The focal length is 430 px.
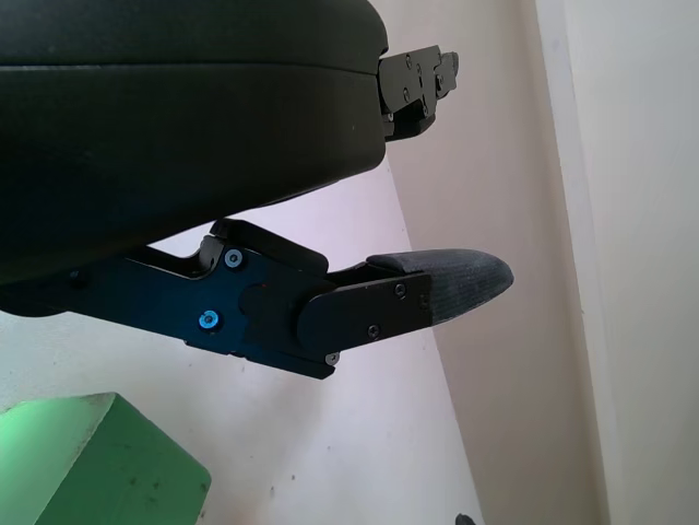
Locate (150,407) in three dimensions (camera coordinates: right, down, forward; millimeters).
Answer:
(-79, 59, 169)

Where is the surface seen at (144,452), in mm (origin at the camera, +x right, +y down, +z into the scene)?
(-53, 50, 111)

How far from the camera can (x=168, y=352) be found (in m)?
0.183

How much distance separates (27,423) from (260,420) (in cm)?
12.4

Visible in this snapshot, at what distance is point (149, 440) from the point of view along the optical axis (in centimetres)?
11.3

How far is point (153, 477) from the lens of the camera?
0.366ft

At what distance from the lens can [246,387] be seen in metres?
0.221

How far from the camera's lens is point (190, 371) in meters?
0.191

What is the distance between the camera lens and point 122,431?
0.350 ft

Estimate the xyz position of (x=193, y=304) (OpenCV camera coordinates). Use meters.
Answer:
(-0.028, 0.008, 0.077)

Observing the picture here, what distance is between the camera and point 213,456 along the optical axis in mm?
193

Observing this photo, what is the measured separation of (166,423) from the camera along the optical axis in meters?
0.174

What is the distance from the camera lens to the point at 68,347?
0.146 meters

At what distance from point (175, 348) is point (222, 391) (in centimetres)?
3.5
